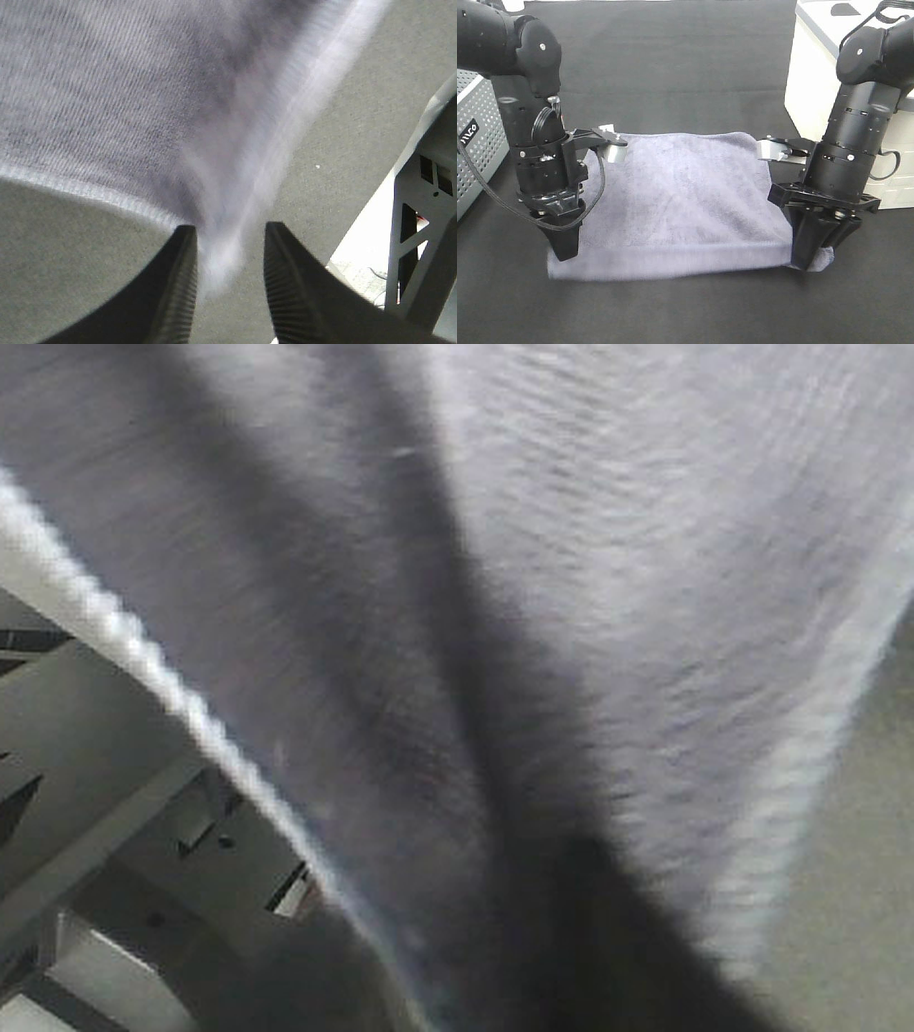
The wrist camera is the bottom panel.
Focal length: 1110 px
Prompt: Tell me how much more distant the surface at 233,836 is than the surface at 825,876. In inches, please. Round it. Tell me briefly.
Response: Approximately 12 inches.

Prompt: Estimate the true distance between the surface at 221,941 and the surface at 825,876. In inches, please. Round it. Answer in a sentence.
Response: I'd say 12 inches.

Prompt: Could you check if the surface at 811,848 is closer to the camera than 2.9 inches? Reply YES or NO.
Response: NO

